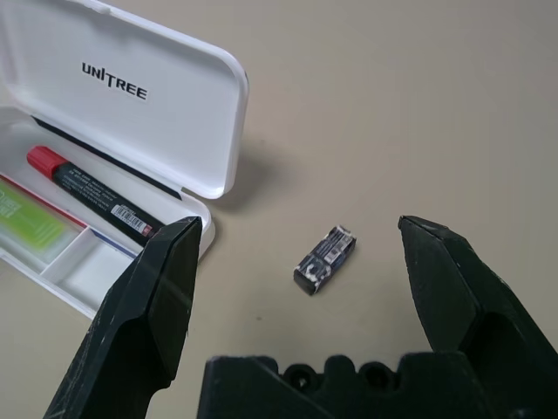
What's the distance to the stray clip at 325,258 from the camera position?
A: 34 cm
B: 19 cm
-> B
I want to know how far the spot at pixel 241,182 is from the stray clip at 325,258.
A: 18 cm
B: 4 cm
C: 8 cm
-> C
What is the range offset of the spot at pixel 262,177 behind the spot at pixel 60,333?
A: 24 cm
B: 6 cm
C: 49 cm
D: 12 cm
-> B
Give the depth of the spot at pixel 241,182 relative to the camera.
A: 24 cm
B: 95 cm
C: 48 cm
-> A
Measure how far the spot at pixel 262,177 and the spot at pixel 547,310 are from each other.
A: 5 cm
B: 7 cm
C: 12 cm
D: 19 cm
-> D
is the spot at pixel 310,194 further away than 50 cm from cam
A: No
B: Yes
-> A
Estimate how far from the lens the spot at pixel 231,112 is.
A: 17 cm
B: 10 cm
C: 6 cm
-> A
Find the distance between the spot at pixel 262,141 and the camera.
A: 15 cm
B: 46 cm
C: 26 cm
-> C
